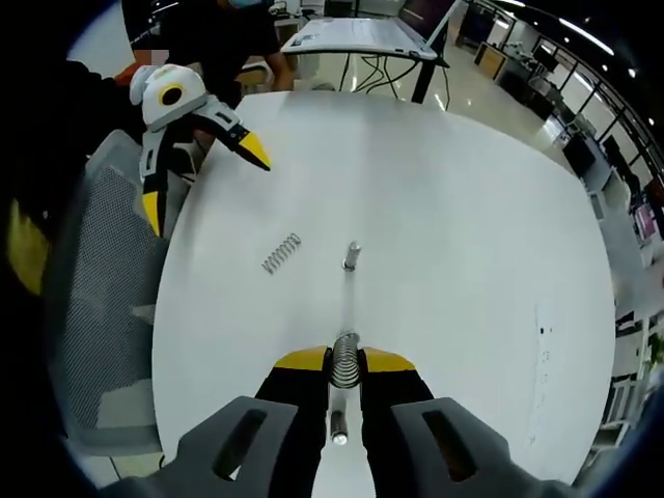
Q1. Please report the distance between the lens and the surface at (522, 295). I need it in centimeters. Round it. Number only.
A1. 25

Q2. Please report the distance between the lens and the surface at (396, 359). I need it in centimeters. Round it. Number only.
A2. 9

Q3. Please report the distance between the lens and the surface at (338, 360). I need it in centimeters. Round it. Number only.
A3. 11

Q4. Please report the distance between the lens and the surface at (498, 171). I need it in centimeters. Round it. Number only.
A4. 34

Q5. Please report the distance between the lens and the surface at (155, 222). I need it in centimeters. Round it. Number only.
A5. 16

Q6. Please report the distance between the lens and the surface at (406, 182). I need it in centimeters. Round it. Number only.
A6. 30

